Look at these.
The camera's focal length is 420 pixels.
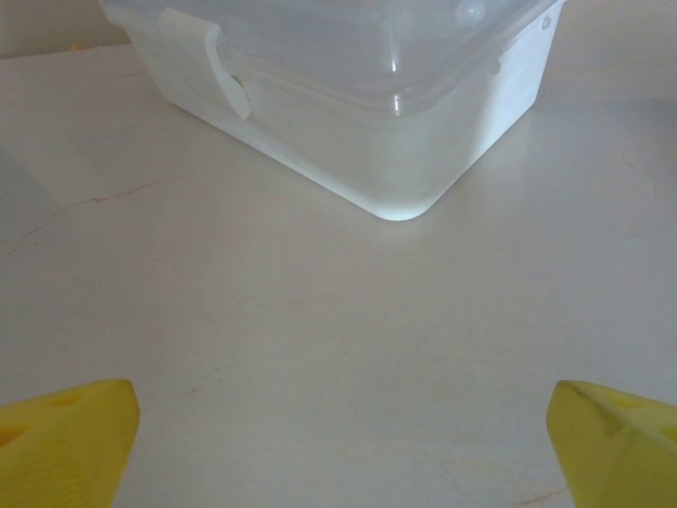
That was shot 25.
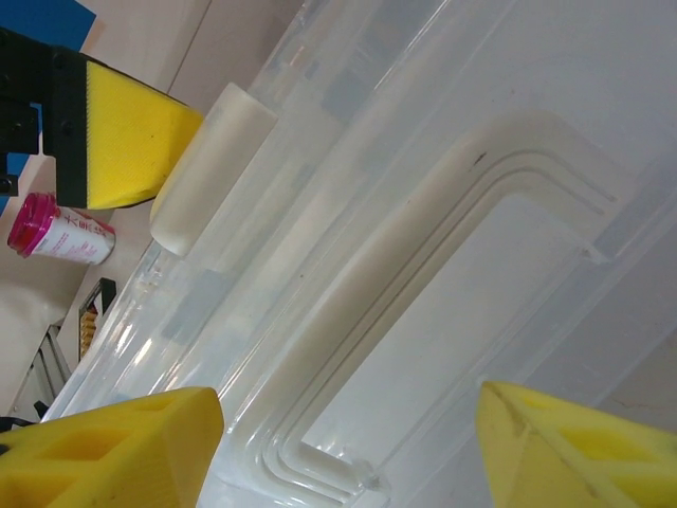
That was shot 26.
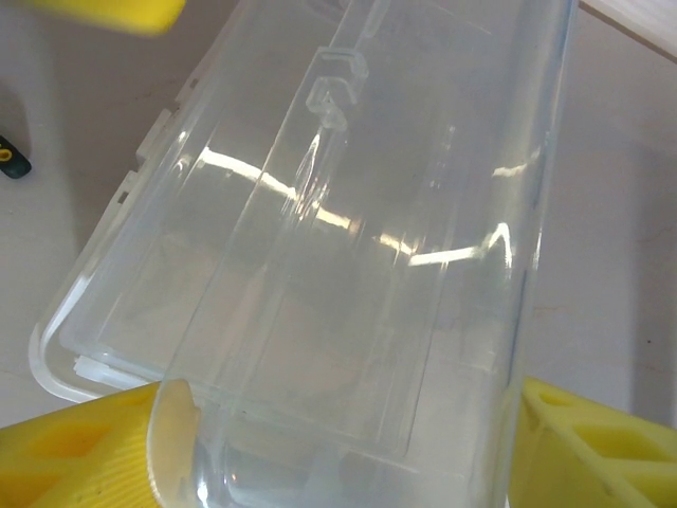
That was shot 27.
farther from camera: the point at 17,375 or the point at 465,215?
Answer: the point at 465,215
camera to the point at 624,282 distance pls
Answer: 0.372 m
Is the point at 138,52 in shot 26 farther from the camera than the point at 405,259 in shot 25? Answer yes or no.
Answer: yes
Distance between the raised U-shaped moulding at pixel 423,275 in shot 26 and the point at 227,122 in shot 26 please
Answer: 0.089 m
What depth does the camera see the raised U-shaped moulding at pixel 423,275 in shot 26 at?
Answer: 0.102 m
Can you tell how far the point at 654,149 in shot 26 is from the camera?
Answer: 0.188 m
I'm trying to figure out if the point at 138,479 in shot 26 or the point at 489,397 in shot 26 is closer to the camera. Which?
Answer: the point at 138,479 in shot 26
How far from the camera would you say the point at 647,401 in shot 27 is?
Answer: 0.340 m
